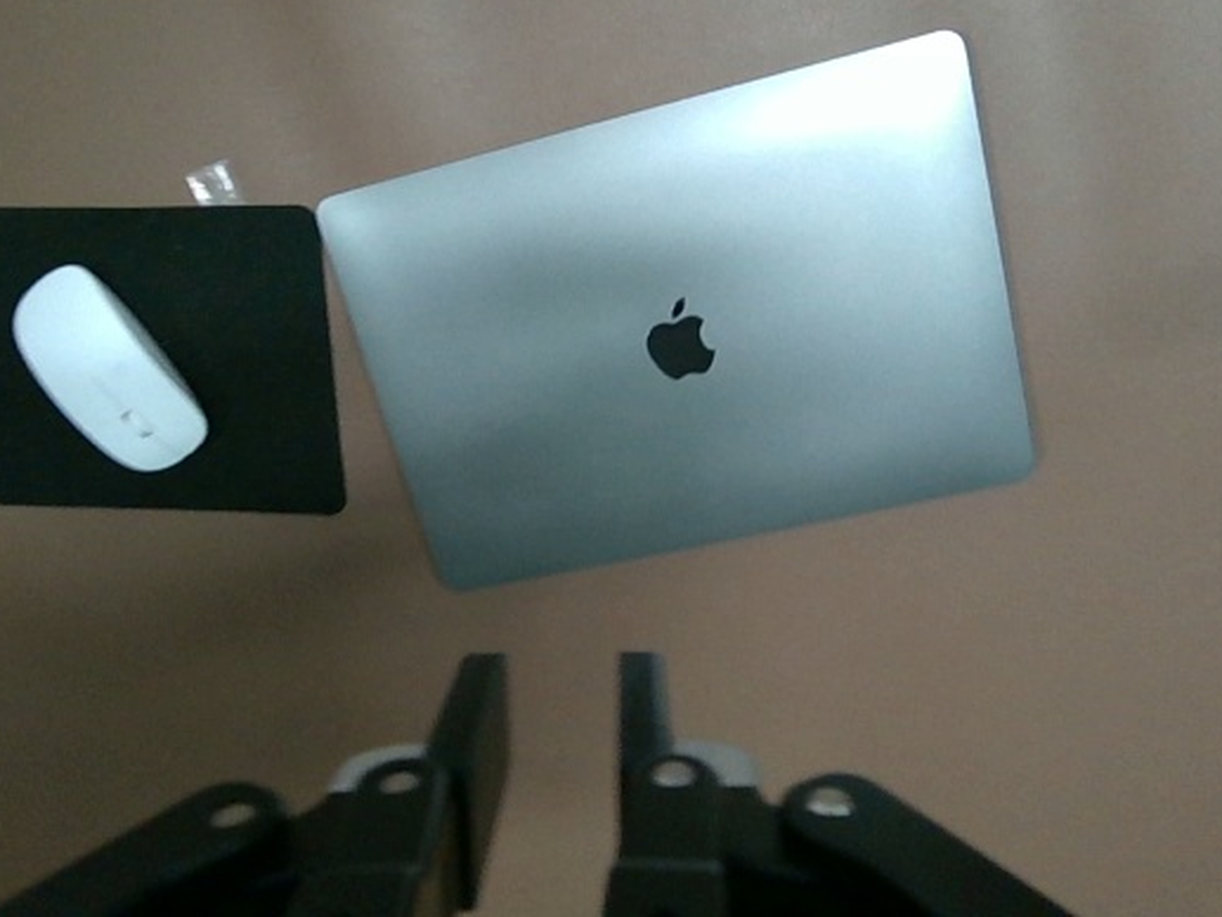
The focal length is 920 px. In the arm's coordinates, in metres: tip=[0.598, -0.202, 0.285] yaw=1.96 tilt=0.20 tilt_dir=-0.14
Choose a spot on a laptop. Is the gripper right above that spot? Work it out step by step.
Laptop: pixel (715, 315)
Going straight down, the gripper lands at: (658, 337)
Error right in the picture: about 0.026 m
Error up in the picture: about 0.011 m
Picture right, in the arm's axes = (cos(yaw), sin(yaw)) = (cos(1.96), sin(1.96)) = (-0.379, 0.925)
Picture up, in the arm's axes = (-sin(yaw), cos(yaw)) = (-0.925, -0.379)
Move = error right * picture right + error up * picture up = 0.026 * (-0.379, 0.925) + 0.011 * (-0.925, -0.379) = (-0.020, 0.020) m
Goal = tip + move = (0.598, -0.202) + (-0.020, 0.020) = (0.578, -0.182) m
Length of the move = sqrt((-0.020)^2 + 0.020^2) = 0.028 m
Lined up (within 0.02 m)? 0.028 >= 0.02, so no
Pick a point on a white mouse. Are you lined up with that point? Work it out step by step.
White mouse: pixel (88, 350)
Going straight down, the gripper lands at: (658, 337)
Error right in the picture: about -0.279 m
Error up in the picture: about -0.006 m
Picture right, in the arm's axes = (cos(yaw), sin(yaw)) = (cos(1.96), sin(1.96)) = (-0.379, 0.925)
Picture up, in the arm's axes = (-sin(yaw), cos(yaw)) = (-0.925, -0.379)
Move = error right * picture right + error up * picture up = -0.279 * (-0.379, 0.925) + (-0.006) * (-0.925, -0.379) = (0.111, -0.256) m
Goal = tip + move = (0.598, -0.202) + (0.111, -0.256) = (0.709, -0.458) m
Length of the move = sqrt(0.111^2 + (-0.256)^2) = 0.279 m
Lined up (within 0.02 m)? 0.279 >= 0.02, so no
